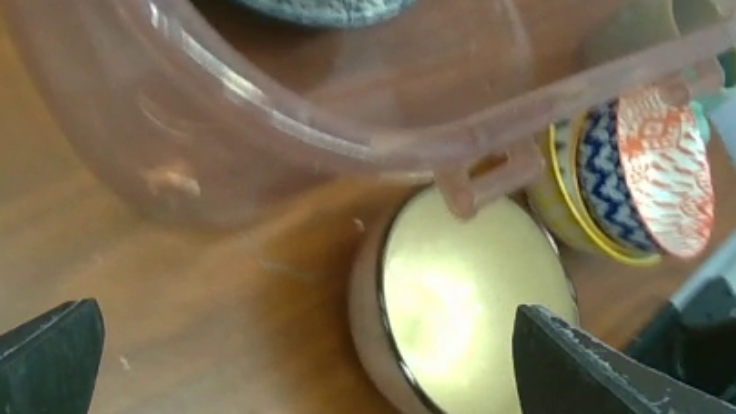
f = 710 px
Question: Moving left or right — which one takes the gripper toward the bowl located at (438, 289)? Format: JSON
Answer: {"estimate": "right"}

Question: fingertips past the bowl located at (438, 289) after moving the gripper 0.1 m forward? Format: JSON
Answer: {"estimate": false}

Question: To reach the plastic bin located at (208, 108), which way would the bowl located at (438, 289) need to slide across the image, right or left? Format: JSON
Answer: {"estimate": "left"}

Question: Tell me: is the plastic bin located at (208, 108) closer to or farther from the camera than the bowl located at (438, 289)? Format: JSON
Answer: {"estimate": "closer"}

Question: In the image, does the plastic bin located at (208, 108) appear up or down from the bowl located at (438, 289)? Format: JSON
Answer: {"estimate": "up"}

